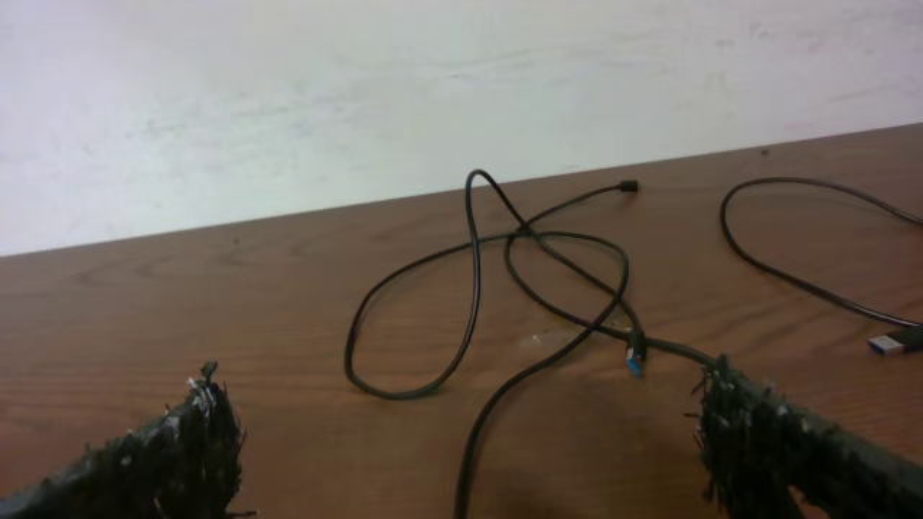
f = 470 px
hmm, the blue-tipped plug near (636, 355)... left of my hand or right? Format: JSON
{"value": "right"}
Along the gripper's pointing direction, how far is the fingertip plane from the blue-tipped plug near (636, 355), in cm? Round it. Format: JSON
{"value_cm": 20}
